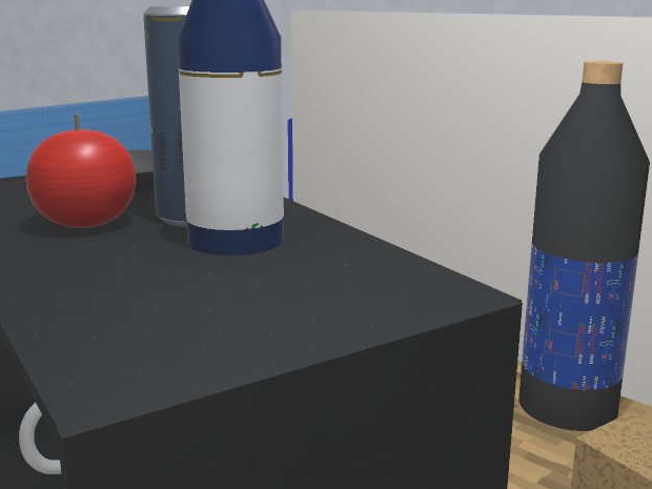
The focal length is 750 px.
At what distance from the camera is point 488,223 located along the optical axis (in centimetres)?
103.5

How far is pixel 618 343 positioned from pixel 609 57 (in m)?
0.39

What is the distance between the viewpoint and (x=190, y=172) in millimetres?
421

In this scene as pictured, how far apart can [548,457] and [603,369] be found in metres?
0.09

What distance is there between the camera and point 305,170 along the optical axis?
1249 millimetres

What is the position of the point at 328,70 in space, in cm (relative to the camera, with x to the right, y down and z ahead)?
(0.4, -27.0, 116.5)

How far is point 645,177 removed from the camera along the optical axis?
60.3 cm

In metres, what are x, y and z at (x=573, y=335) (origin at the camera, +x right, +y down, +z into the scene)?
(0.208, 0.077, 0.633)

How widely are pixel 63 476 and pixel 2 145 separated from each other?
27.60 inches

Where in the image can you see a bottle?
(230,106)

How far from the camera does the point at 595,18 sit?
0.87m

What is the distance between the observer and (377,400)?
1.062 ft

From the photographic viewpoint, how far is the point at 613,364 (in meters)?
0.65

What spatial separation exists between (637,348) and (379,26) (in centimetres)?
56.0

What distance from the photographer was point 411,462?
0.35 meters
